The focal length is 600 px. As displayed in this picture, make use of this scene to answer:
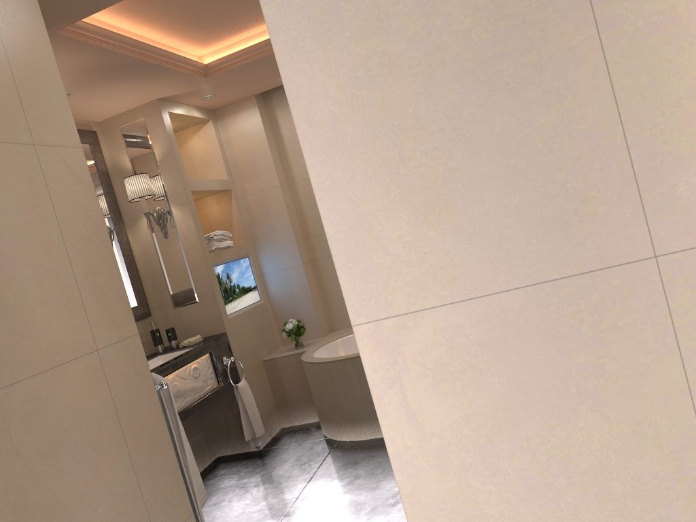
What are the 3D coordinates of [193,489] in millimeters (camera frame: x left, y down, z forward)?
(595, 880, 2319)

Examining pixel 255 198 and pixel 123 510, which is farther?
pixel 255 198

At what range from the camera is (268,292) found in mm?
4843

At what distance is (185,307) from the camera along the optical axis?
420 centimetres

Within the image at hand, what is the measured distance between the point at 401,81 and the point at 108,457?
4.69ft

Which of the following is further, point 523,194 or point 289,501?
point 289,501

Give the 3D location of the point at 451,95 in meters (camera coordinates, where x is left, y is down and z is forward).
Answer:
(-0.14, -0.23, 0.84)

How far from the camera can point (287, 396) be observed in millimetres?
4494

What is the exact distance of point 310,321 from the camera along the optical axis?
4.77 m

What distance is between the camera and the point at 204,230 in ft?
15.9

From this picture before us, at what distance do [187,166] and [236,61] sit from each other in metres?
1.25

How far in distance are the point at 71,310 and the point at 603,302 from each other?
1.48 metres

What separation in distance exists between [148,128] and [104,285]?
8.13 feet

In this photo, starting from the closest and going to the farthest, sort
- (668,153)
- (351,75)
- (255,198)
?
(668,153)
(351,75)
(255,198)

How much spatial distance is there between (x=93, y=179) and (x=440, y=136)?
3619 mm

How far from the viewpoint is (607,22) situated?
0.77 metres

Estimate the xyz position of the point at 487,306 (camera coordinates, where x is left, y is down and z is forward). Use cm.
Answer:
(-20, 6, 86)

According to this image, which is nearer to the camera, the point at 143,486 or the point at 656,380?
the point at 656,380

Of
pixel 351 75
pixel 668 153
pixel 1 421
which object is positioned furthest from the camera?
pixel 1 421

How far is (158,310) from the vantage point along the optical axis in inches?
168

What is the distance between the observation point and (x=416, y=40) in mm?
844

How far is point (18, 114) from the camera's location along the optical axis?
68.6 inches

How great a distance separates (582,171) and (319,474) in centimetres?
300
